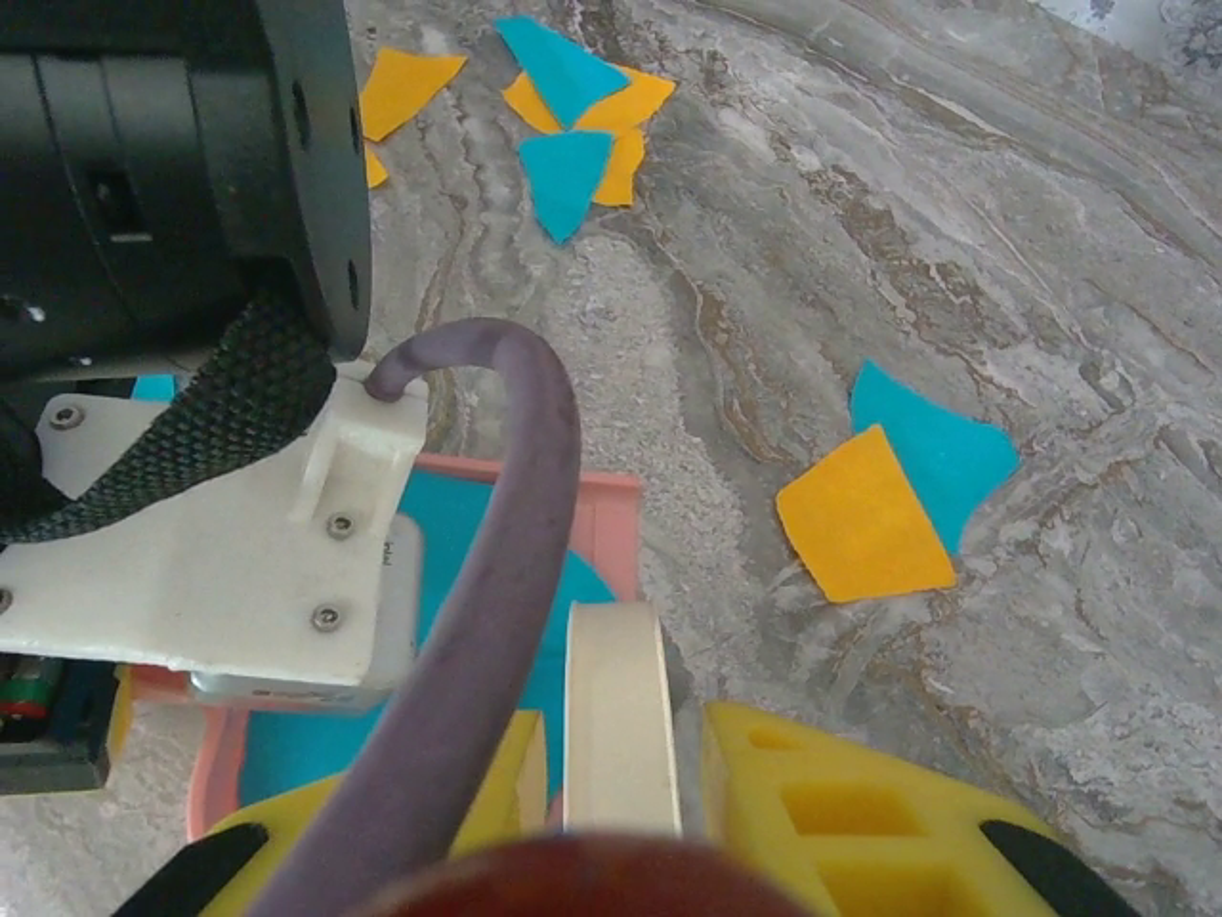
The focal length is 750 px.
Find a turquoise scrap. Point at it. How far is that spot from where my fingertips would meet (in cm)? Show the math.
Where the fingertips would meet: pixel (621, 741), depth ≈ 9.3 cm
Turquoise scrap: pixel (957, 459), depth ≈ 29.4 cm
Forward = object depth - fingertip depth = 29.4 - 9.3 = 20.1 cm
Right of the fingertips ≈ 13.5 cm
Down from the fingertips ≈ -3.5 cm
Distance = √(forward² + right² + down²) = √(20.1² + 13.5² + (-3.5)²) = 24.5 cm
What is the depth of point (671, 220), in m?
0.331
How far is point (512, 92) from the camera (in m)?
0.352
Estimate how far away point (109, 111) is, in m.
0.060
